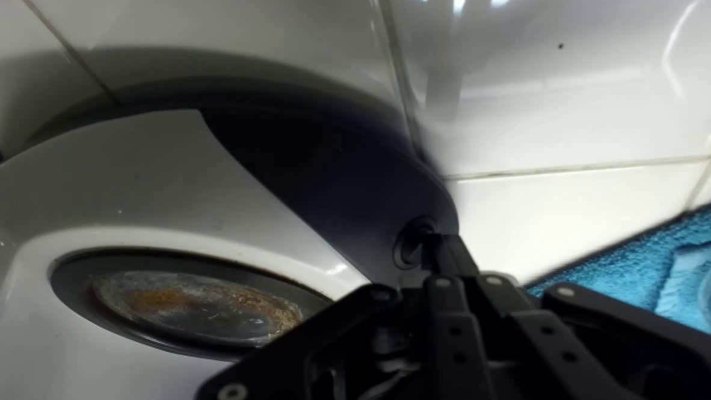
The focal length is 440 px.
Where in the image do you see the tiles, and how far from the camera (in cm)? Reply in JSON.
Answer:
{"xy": [547, 121], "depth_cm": 15.9}

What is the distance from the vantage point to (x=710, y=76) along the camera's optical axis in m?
0.136

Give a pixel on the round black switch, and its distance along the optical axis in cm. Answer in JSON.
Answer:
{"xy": [410, 244], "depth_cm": 17.0}

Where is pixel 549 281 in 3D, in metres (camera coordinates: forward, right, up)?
(0.251, 0.112, -0.047)

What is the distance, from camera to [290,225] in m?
0.156

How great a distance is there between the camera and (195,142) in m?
0.152

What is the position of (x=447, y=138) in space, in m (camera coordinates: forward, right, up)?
(0.172, 0.036, 0.024)

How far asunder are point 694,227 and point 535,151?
0.085m

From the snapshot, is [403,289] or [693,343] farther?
[403,289]

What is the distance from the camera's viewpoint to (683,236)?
0.636 feet

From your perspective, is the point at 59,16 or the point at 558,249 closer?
the point at 59,16

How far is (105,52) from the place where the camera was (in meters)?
0.156

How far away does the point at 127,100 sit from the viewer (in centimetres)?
17.5

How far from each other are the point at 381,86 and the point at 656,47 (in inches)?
3.31

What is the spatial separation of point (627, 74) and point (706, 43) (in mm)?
21

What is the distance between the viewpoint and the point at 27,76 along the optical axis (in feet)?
0.560

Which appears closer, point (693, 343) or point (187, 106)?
point (693, 343)

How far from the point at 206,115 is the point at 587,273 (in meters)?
0.202

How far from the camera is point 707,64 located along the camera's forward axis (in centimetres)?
13.3
